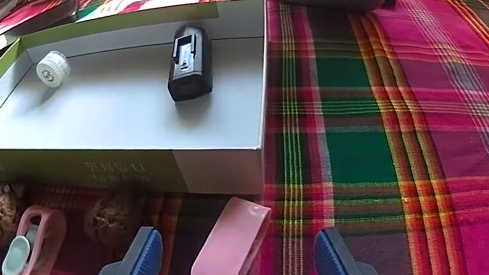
Question: Of the two sideways gaps around the white cap at [52, 69], is the gap to the left border the smaller one?
Answer: Yes.

Question: If a tool sweeps the pink clip leftward in the camera image, does the pink clip get closer to the white cap at [52, 69]?
Answer: Yes.

